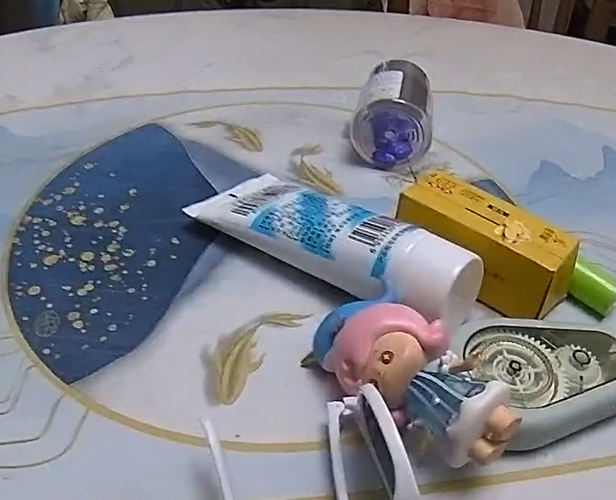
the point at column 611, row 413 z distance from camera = 20.2 centimeters
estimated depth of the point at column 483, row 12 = 109.6 centimeters
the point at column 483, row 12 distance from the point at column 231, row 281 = 102.9 centimeters
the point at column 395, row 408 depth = 18.7 centimeters
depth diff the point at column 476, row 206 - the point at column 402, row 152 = -7.7 centimeters
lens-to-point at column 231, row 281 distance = 25.3 centimeters
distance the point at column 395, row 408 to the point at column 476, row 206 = 10.3 centimeters
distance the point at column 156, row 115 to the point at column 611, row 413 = 30.0 centimeters
